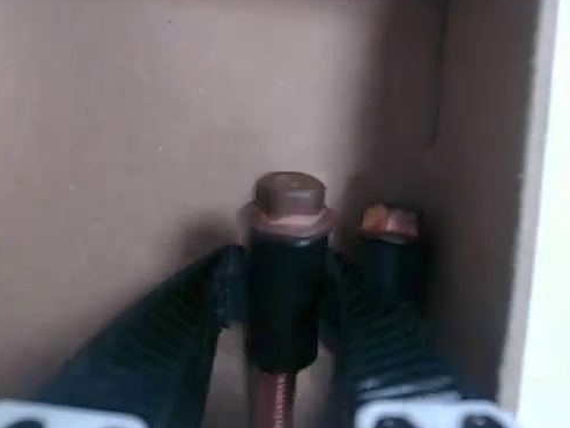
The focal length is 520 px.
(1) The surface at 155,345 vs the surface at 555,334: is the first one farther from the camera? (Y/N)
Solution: N
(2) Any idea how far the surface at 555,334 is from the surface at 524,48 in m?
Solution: About 0.092 metres apart.
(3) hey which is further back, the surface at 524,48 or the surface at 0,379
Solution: I'd go with the surface at 0,379.
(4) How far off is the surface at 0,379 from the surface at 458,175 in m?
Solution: It comes to 0.143 metres.
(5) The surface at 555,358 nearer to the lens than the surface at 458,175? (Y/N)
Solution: N
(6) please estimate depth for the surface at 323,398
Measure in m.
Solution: It's about 0.156 metres away.
